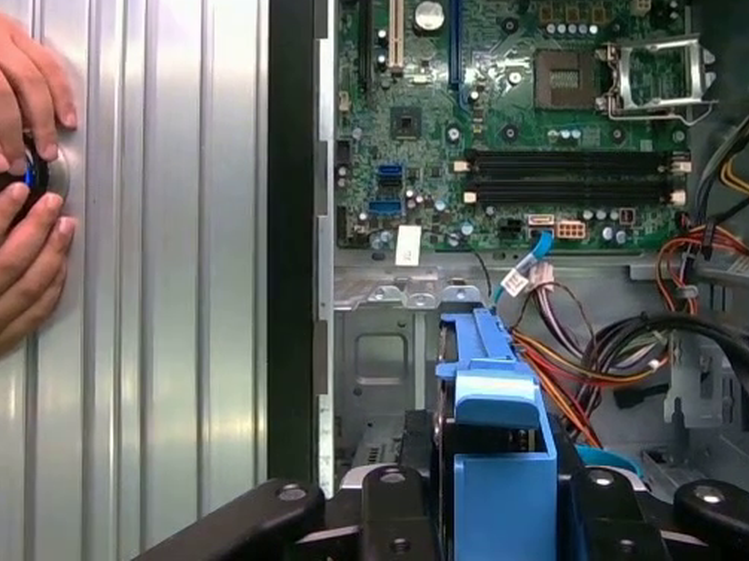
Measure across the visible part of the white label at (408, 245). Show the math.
True size ≈ 2.4 cm
Opposite edges: (406, 266), (410, 226)
Size in pixels = √((410 − 406)² + (266 − 226)²) = 40 px
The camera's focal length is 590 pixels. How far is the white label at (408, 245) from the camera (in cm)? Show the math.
Depth = focal length × true size / size in pixels = 590 × 2.4 / 40 = 35.4 cm
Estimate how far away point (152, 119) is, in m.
0.415
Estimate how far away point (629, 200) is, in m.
0.403
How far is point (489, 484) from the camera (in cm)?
11.8
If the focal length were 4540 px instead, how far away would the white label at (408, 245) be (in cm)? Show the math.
Depth = focal length × true size / size in pixels = 4540 × 2.4 / 40 = 272.4 cm
